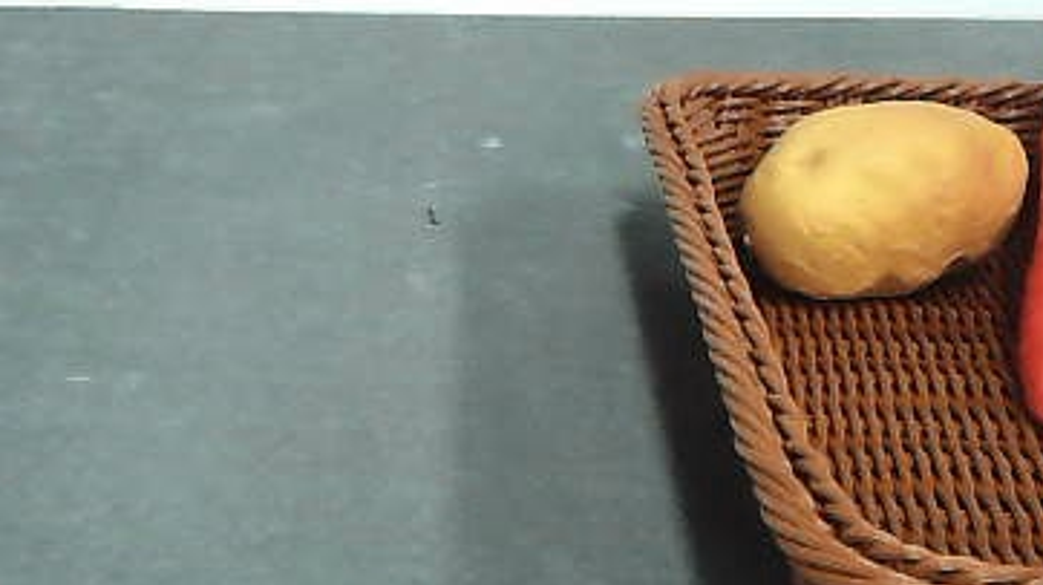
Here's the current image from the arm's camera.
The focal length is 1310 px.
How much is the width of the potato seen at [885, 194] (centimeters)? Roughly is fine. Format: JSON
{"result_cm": 6}
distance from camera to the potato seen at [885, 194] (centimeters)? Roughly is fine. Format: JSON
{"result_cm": 40}
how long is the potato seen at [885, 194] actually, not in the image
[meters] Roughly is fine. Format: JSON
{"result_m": 0.09}
